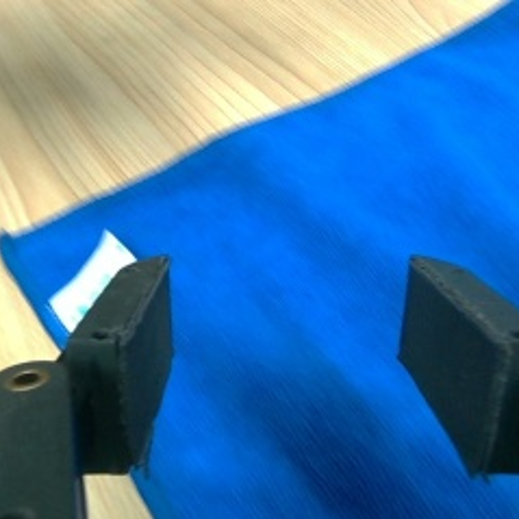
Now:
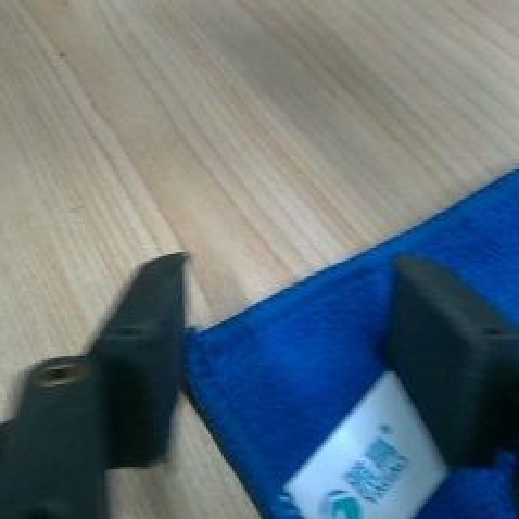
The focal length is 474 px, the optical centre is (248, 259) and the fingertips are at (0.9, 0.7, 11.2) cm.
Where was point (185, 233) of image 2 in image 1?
[26, 190]
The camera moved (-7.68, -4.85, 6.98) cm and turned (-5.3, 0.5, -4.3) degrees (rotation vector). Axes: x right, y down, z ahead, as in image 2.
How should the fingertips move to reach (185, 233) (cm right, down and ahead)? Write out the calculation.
In image 1: (26, 190)
Lens distortion: small
With the camera's turn undone = (26, 190) rotated by (5.3, -0.5, 4.3) degrees = (24, 127)
Parallax in x = 24 - 185 = -161 px
Pixels from centre = 24 - 248 = -224 px
Depth = (focal length * move right - pixels from centre * move ahead) / parallax = (474 * (-7.68) - (-224) * 6.98) / (-161) = (-3640.32 - (-1563.52)) / (-161) = -2076.8 / (-161) = 12.9 cm
Right of the camera = (x - centre x) * depth / focal length = (185 - 248) * 12.9 / 474 = -1.7 cm
Down from the camera = (y - centre y) * depth / focal length = (233 - 259) * 12.9 / 474 = -0.7 cm
Offset = (right, down, depth) - fingertips = (-1.7, -0.7, 12.9) - (0.9, 0.7, 11.2) = (-2.6, -1.4, 1.7) cm
Between the fingers? no
